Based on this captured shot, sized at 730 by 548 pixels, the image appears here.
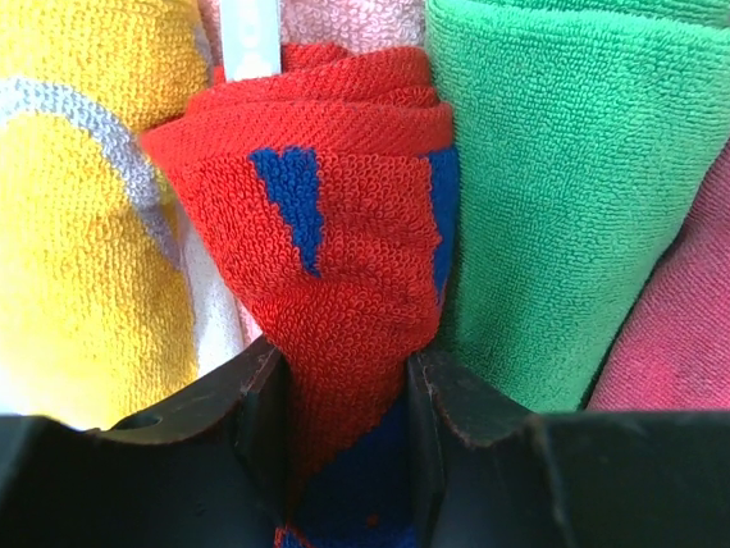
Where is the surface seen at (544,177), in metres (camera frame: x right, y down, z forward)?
(0.039, -0.021, 0.108)

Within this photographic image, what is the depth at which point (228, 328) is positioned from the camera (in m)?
0.160

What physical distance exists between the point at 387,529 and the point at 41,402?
0.105 meters

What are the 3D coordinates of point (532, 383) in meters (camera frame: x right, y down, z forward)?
(0.047, 0.031, 0.140)

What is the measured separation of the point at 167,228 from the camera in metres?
0.128

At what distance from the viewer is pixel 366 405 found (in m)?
0.117

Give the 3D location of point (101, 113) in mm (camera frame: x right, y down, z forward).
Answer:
(-52, -32, 99)

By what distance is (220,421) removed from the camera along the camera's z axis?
0.241ft

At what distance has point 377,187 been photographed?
0.327 feet

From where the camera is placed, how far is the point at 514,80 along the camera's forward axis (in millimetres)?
101

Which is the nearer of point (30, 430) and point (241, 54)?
point (30, 430)

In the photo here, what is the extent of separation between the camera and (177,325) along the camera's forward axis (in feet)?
0.471

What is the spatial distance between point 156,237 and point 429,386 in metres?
0.079

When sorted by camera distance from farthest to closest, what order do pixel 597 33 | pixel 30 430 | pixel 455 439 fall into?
pixel 597 33 → pixel 455 439 → pixel 30 430

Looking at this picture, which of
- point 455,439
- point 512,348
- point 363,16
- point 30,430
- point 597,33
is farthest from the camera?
point 512,348

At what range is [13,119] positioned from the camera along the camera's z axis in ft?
0.310

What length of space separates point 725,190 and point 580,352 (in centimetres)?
5.2

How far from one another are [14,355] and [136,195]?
0.058 metres

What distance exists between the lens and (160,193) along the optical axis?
0.392 ft

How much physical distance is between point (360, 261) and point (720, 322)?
89mm

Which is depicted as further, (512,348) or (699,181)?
(512,348)

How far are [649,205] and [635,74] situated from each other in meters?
0.029

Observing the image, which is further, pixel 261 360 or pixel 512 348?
pixel 512 348
